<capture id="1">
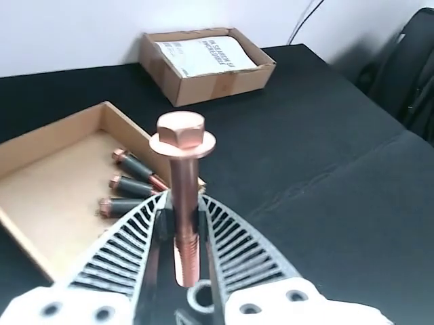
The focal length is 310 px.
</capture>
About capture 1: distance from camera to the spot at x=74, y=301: 0.071 m.
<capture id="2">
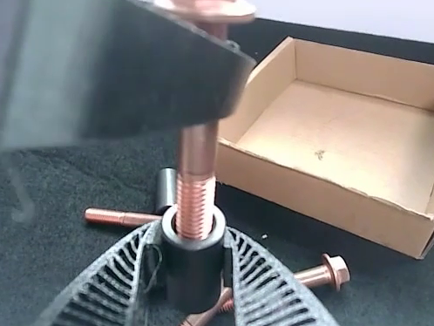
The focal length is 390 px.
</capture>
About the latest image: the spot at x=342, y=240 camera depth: 0.264 m.
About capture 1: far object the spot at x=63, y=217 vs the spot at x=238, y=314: The spot at x=63, y=217.
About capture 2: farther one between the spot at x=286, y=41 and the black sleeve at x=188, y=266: The spot at x=286, y=41.
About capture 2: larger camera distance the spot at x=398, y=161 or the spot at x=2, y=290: The spot at x=398, y=161.
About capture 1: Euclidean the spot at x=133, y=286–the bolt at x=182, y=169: 0.037 m.
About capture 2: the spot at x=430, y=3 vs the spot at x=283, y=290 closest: The spot at x=283, y=290.
